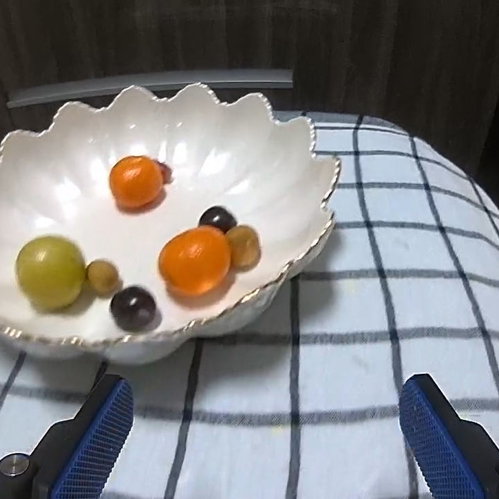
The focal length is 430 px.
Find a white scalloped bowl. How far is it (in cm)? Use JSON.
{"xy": [231, 155], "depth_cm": 36.1}
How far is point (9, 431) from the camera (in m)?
0.203
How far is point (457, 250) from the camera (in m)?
0.304
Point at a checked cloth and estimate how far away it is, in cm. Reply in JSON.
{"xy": [266, 481], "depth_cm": 19.3}
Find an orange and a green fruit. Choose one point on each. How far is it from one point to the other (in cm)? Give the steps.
Orange: at (193, 263), depth ≈ 25.0 cm
Green fruit: at (47, 263), depth ≈ 23.6 cm
Offset in the image plane ≈ 9.0 cm
Depth offset = 25.0 − 23.6 = 1.4 cm
Straight-line distance = √(offset in the image plane² + depth offset²) = √(9.0² + 1.4²) = 9.1 cm
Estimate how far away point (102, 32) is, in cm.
64.3
